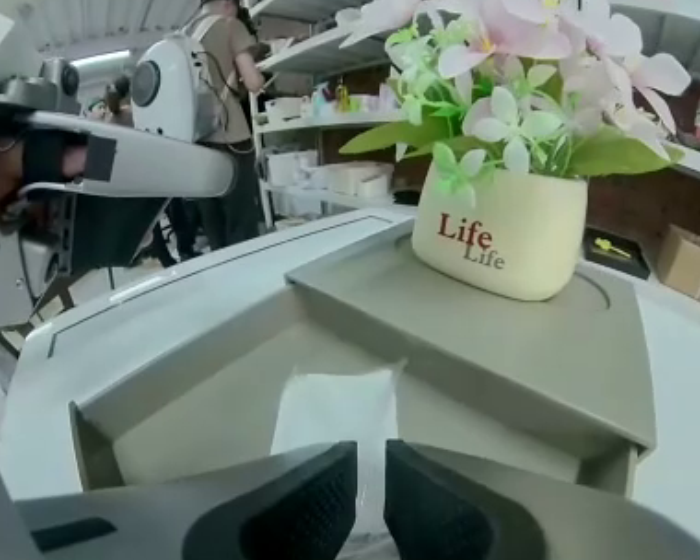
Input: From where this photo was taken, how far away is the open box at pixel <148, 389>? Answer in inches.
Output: Seen from the camera, the open box at pixel <148, 389> lies at a depth of 5.7 inches.
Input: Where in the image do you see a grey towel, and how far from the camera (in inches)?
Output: This photo doesn't show any grey towel.
